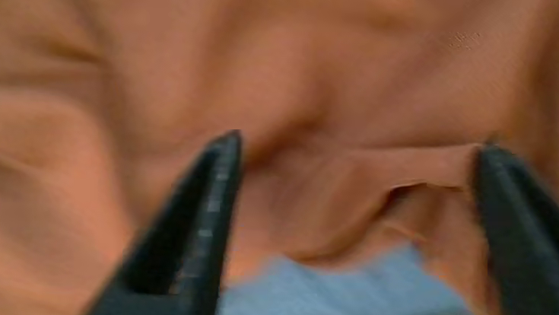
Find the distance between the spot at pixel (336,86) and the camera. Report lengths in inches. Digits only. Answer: 6.8
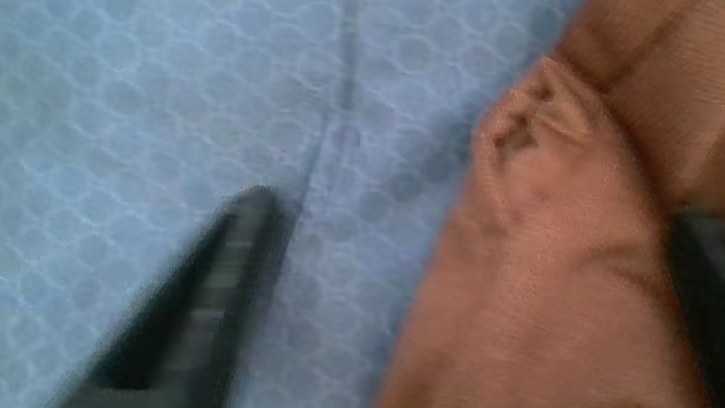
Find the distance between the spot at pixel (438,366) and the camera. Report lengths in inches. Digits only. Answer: 4.5
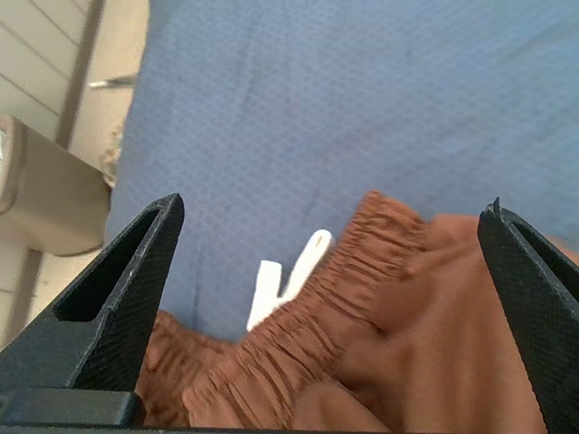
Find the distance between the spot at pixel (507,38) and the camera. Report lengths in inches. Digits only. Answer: 12.5
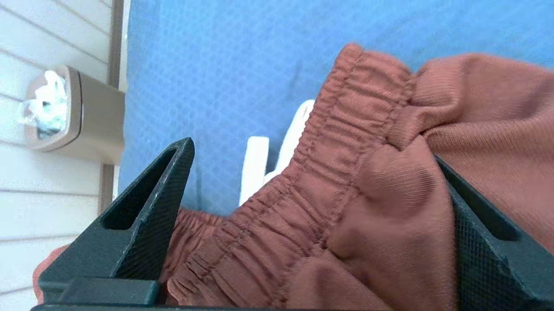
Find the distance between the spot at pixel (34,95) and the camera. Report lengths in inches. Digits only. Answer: 32.6
